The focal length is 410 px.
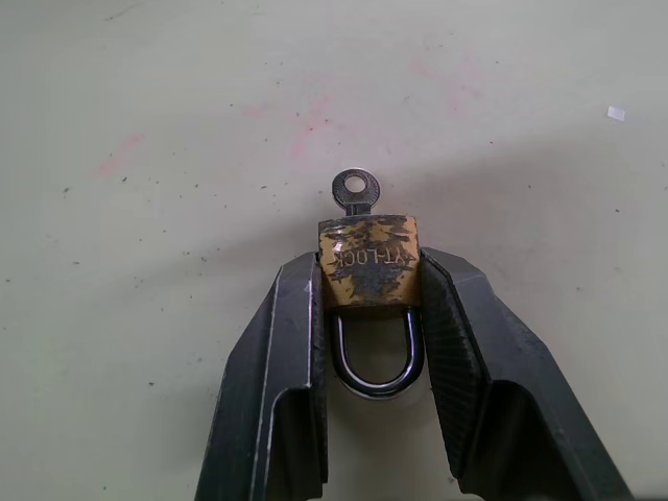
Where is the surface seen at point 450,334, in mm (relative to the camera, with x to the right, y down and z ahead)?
(21, 15, 72)

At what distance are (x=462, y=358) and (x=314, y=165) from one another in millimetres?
78

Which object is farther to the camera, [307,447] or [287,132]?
[287,132]

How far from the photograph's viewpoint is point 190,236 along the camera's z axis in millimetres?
117

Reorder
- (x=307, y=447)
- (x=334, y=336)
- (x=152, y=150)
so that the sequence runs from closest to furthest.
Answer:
(x=307, y=447) < (x=334, y=336) < (x=152, y=150)

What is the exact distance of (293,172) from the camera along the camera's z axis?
12.5 centimetres

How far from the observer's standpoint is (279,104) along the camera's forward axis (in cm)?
13.4

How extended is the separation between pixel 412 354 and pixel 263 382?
39 mm

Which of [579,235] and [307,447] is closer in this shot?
[307,447]

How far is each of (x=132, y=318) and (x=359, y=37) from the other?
0.117 m

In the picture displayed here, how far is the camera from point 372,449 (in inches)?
3.56

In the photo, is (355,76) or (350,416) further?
(355,76)

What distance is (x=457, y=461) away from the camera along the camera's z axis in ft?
0.227

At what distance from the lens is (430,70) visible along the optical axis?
138 millimetres

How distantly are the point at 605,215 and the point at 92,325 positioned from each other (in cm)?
14.3

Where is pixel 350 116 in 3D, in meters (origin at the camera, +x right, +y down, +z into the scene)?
(0.007, -0.043, 0.132)

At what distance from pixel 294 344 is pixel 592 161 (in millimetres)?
110

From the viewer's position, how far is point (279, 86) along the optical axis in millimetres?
136

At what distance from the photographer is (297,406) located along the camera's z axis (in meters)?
0.063

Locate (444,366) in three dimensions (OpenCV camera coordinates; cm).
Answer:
(2.1, 2.1, 7.5)

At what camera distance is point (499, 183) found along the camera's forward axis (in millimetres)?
122

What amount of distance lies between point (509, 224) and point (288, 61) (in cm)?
8.9

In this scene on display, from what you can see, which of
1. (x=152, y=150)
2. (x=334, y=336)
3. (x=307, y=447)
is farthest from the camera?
(x=152, y=150)
